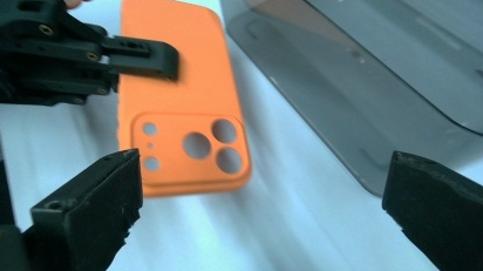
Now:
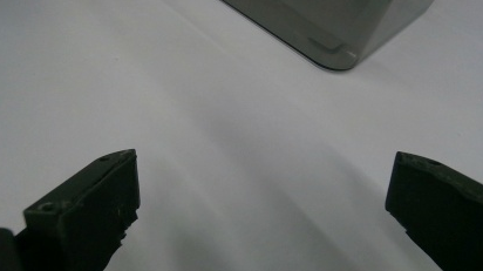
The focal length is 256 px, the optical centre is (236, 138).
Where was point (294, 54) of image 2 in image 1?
[344, 170]
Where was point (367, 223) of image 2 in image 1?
out of view
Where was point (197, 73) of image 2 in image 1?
[247, 187]
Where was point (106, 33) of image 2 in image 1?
hidden
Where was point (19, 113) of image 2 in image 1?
hidden
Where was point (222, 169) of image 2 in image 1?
out of view
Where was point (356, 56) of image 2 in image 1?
hidden
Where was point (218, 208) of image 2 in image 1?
out of view
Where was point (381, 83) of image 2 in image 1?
hidden
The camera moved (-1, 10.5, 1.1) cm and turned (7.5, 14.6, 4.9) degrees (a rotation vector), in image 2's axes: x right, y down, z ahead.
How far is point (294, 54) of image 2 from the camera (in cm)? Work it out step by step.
In image 1: (344, 170)
Lens distortion: small
Corrected for the turn = (344, 170) rotated by (-7.5, -14.6, -4.9) degrees = (278, 195)
Parallax in y = 195 − 54 = 141 px
Pixels from centre = 195 − 138 = 57 px
Depth = (focal length × move down − pixels from centre × move ahead) ÷ parallax = (256 × 10.5 − 57 × 1.1) ÷ 141 = (2688 − 62.7) ÷ 141 = 2625.3 ÷ 141 = 18.6 cm
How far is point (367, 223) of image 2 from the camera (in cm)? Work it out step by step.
In image 1: out of view, so can't triangulate
Depth by eye ≈ 12.3 cm
